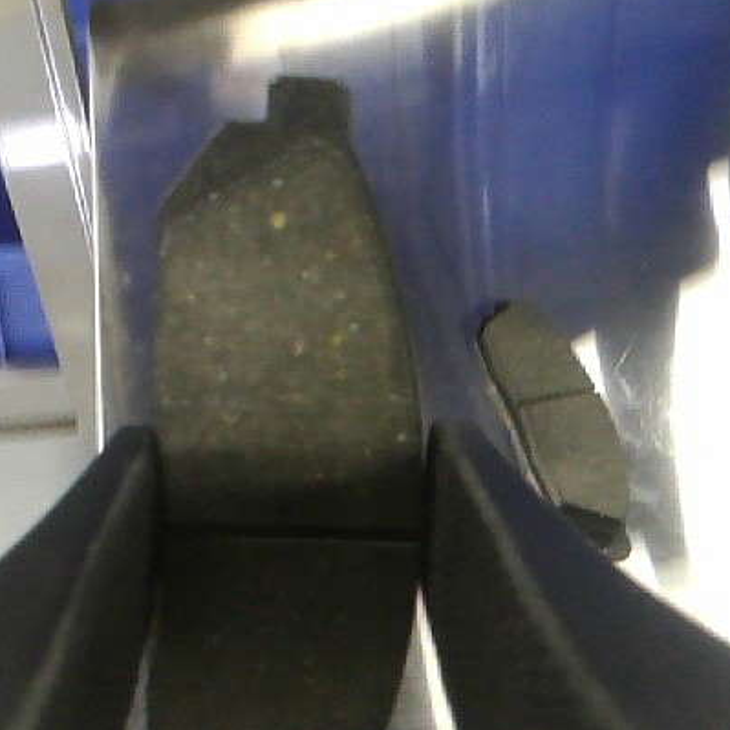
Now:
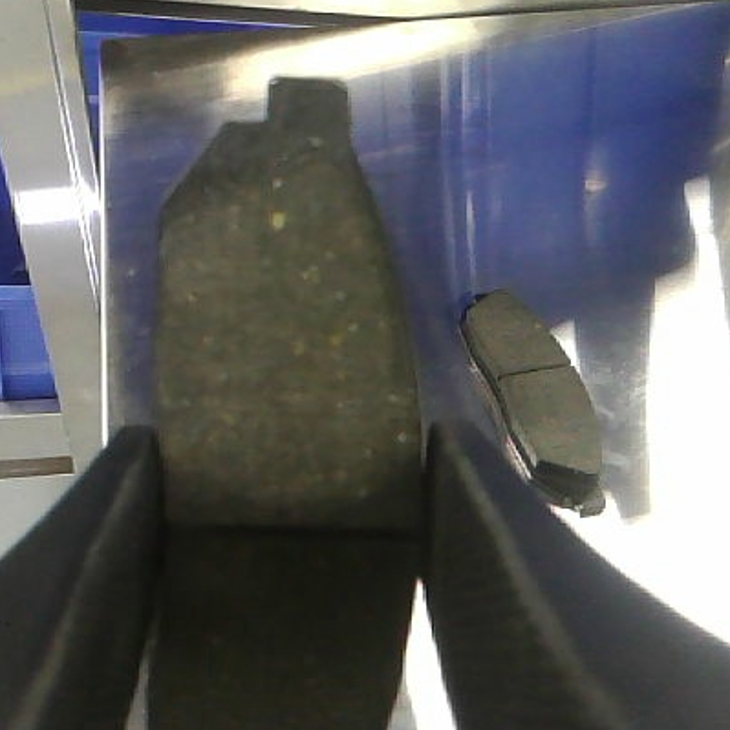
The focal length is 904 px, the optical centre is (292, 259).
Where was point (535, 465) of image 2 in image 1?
[558, 505]
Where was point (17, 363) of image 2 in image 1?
[17, 322]
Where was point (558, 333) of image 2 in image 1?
[580, 347]
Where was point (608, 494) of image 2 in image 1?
[634, 536]
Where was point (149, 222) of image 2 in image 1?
[142, 220]
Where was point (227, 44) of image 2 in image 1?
[225, 4]
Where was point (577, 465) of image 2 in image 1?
[603, 508]
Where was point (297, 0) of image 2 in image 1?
out of view
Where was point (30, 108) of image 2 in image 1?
[13, 74]
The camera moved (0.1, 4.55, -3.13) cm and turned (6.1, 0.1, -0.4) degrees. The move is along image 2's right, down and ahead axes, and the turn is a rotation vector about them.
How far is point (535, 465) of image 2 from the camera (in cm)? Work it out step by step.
Match in image 1: (558, 505)
Lens distortion: small
Corrected for the turn = (558, 505) rotated by (-6.1, -0.1, 0.4) degrees = (564, 614)
Parallax in y = 614 − 465 = 149 px
Pixels from centre = 614 − 259 = 355 px
Depth = (focal length × move down − pixels from centre × move ahead) ÷ parallax = (904 × 4.55 − 355 × (-3.13)) ÷ 149 = (4113.2 − (-1111.15)) ÷ 149 = 5224.35 ÷ 149 = 35.1 cm
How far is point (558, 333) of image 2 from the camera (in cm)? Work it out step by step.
Match in image 1: (580, 347)
Lens distortion: small
Corrected for the turn = (580, 347) rotated by (-6.1, -0.1, 0.4) degrees = (582, 448)
Parallax in y = 448 − 333 = 115 px
Pixels from centre = 448 − 259 = 189 px
Depth = (focal length × move down − pixels from centre × move ahead) ÷ parallax = (904 × 4.55 − 189 × (-3.13)) ÷ 115 = (4113.2 − (-591.57)) ÷ 115 = 4704.77 ÷ 115 = 40.9 cm
